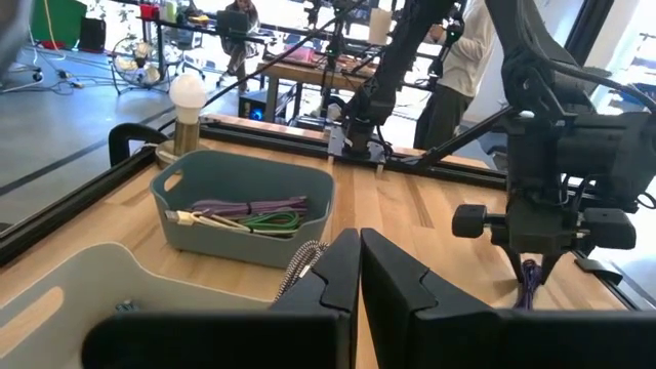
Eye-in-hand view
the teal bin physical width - 7.8 inches
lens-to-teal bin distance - 19.0 inches
